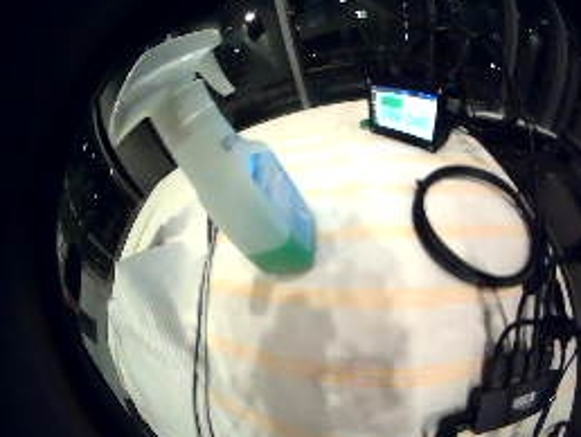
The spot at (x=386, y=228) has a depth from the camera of 15 cm.
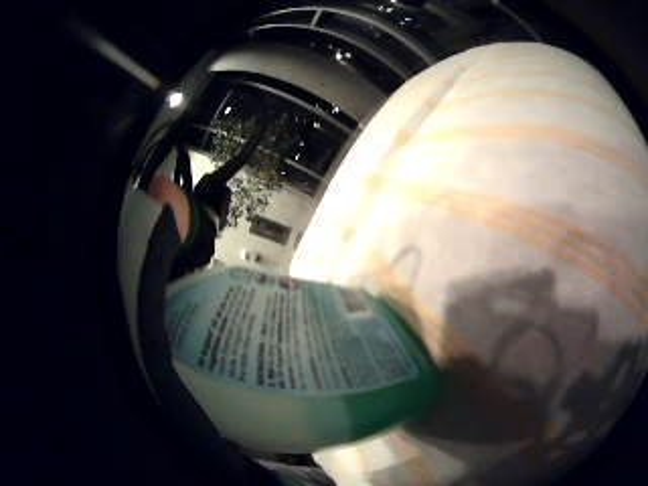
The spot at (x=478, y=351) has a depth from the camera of 3 cm.
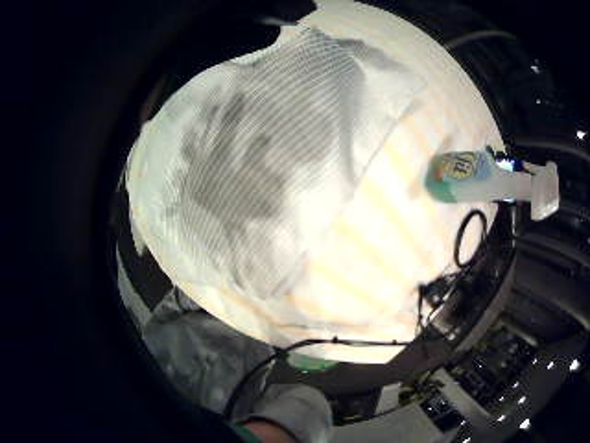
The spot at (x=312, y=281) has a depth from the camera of 21 cm.
